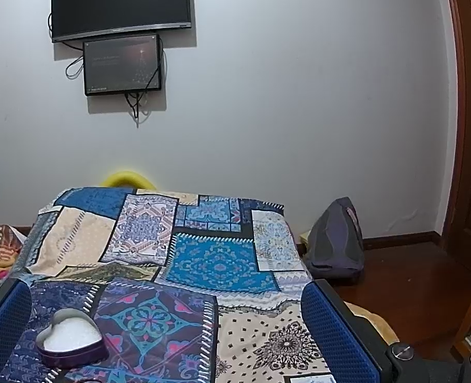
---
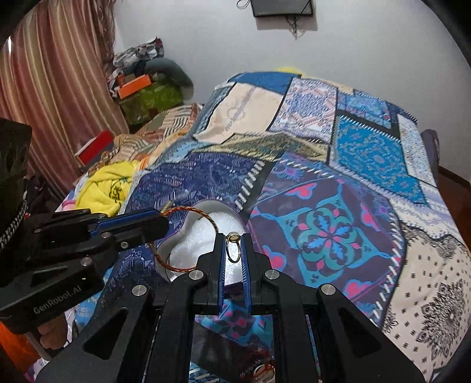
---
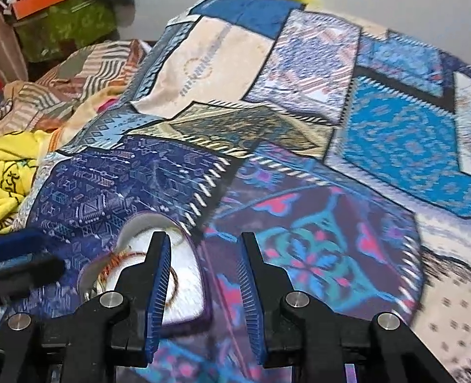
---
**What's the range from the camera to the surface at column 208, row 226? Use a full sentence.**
The z-distance from the camera to the surface at column 208, row 226 is 0.267 m.

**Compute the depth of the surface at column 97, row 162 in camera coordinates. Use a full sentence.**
Along the camera's viewing axis, the surface at column 97, row 162 is 0.315 m out.

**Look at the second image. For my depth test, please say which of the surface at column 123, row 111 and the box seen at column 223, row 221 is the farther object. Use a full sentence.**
Given the surface at column 123, row 111 and the box seen at column 223, row 221, the farther one from the lens is the surface at column 123, row 111.

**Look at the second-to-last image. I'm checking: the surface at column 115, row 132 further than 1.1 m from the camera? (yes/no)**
yes

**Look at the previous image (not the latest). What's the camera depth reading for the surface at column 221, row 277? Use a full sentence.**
The scene depth at the surface at column 221, row 277 is 0.077 m.

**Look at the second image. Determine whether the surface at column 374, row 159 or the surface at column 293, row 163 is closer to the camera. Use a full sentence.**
Of the surface at column 293, row 163 and the surface at column 374, row 159, the one nearer the lens is the surface at column 293, row 163.

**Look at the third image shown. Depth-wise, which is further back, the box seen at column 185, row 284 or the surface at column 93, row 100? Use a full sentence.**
Of the box seen at column 185, row 284 and the surface at column 93, row 100, the camera is farther from the surface at column 93, row 100.

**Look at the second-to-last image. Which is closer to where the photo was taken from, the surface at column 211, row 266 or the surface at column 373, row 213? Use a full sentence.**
In the depth comparison of the surface at column 211, row 266 and the surface at column 373, row 213, the closer one is the surface at column 211, row 266.

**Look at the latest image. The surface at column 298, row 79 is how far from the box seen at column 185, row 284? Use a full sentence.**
The 3D distance between the box seen at column 185, row 284 and the surface at column 298, row 79 comes to 0.438 m.

